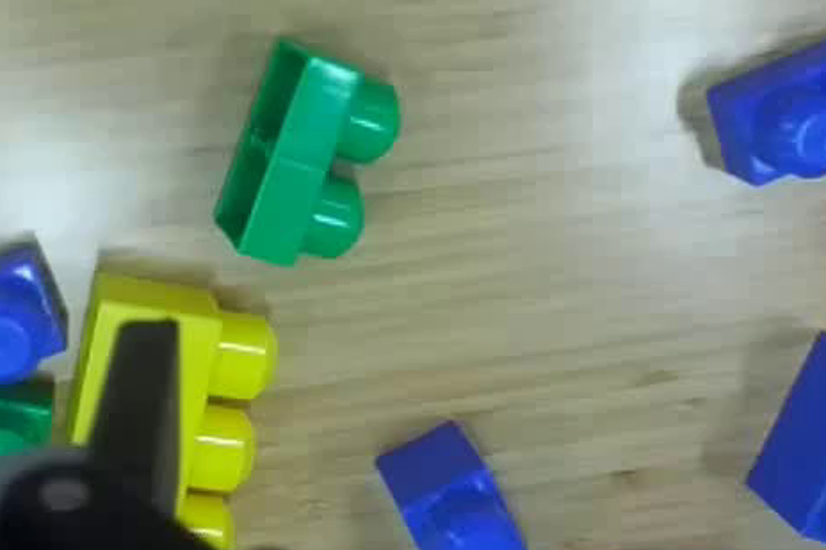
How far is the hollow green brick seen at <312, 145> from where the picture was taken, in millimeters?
approx. 386 millimeters
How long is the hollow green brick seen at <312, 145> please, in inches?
approx. 2.5 inches
